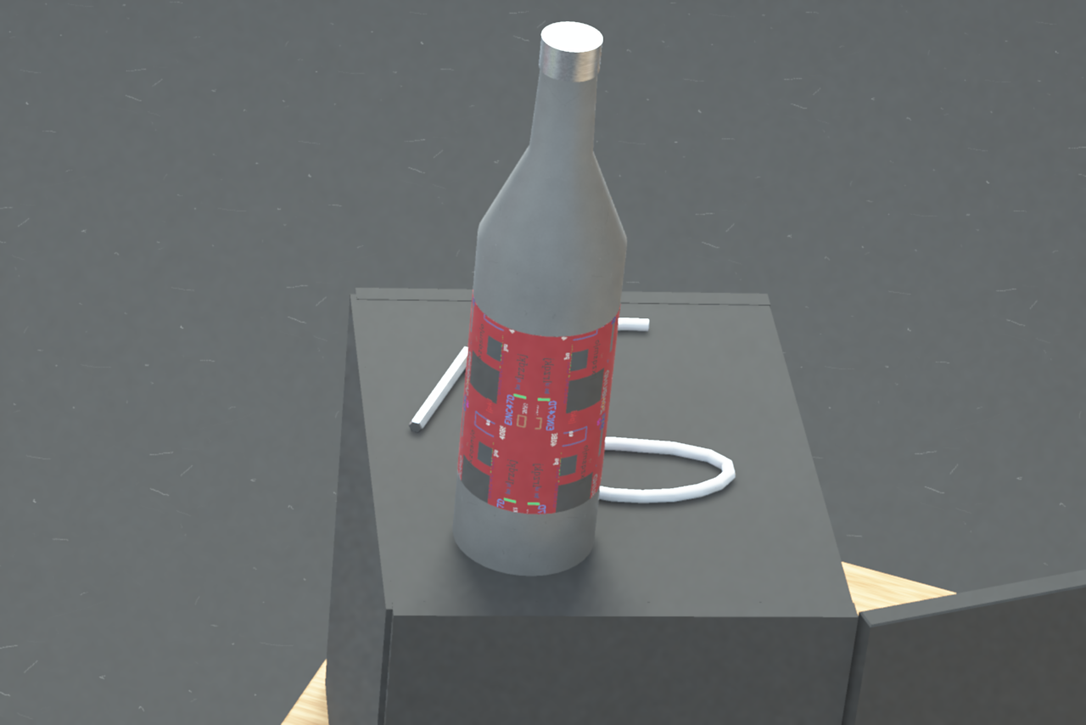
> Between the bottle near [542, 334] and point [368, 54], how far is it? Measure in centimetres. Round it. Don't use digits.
Two hundred forty-four centimetres
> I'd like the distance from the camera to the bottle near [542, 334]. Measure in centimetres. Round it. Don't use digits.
One hundred ninety-four centimetres
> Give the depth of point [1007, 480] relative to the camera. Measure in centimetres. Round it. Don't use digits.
Three hundred seventy-three centimetres
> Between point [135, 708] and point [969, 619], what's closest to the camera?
Point [969, 619]
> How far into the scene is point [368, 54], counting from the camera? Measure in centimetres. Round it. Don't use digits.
Four hundred thirty-four centimetres
